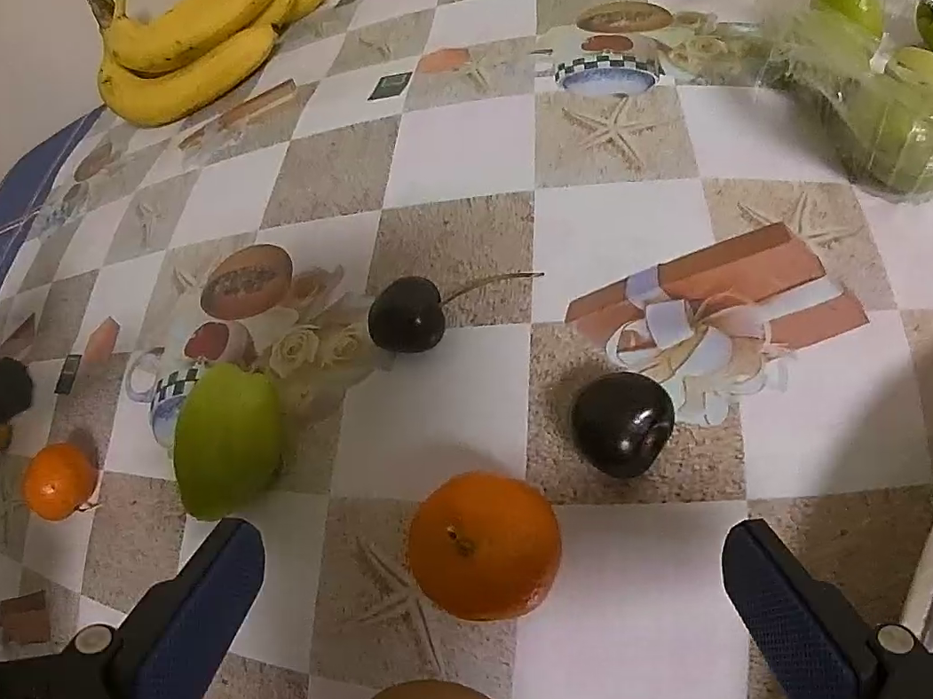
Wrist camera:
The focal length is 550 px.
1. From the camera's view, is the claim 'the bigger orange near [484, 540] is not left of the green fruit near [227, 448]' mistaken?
No
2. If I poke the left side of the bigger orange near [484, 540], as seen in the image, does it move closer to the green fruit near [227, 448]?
No
